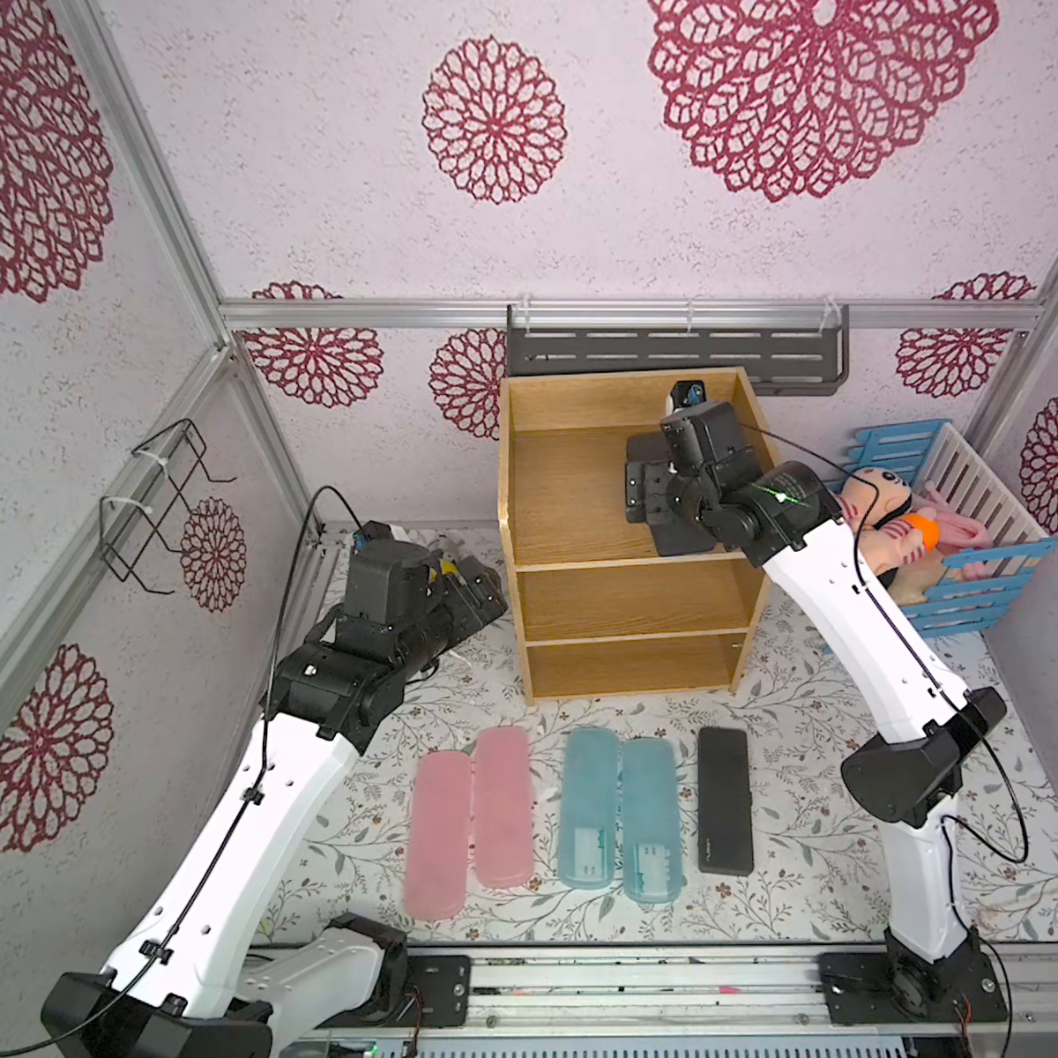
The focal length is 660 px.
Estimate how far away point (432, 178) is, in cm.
83.1
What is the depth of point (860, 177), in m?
0.834
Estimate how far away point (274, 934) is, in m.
0.798
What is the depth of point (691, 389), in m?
0.663
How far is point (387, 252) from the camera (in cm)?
90.0
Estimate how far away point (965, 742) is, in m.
0.559
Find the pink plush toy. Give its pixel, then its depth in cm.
(957, 532), 104.7 cm
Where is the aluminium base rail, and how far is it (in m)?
(702, 997), 0.761 m
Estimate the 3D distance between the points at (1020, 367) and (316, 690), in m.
1.079
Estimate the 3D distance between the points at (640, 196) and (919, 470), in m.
0.689
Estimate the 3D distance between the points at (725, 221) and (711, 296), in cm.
10.3
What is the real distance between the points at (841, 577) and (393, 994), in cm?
60.7
